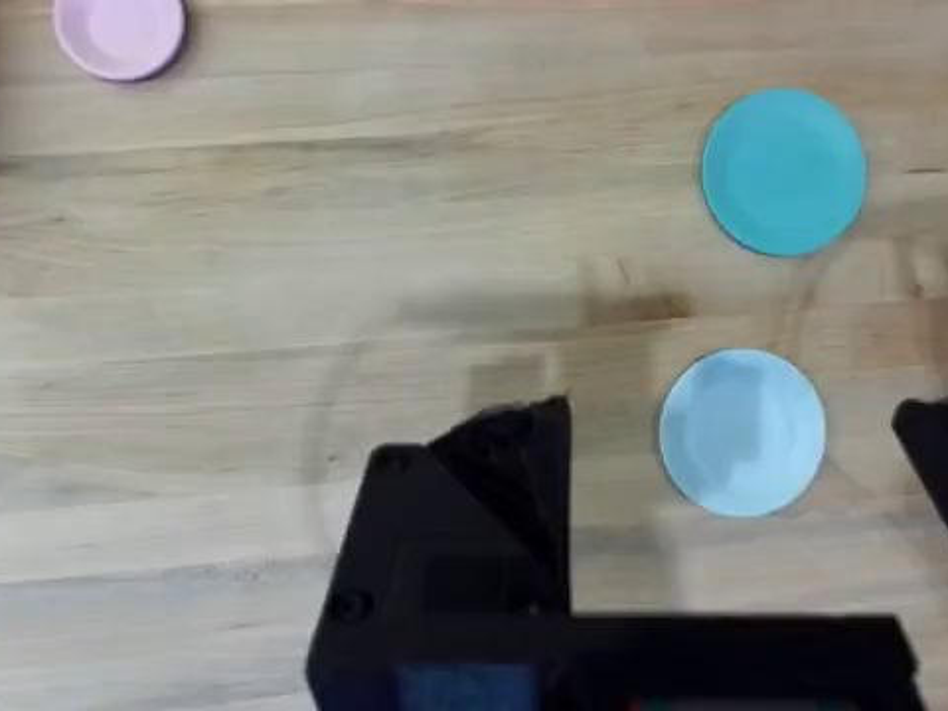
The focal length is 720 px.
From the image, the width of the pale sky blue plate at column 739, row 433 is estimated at 11.6 centimeters.
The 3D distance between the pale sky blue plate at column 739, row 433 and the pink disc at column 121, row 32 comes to 48.8 centimeters.
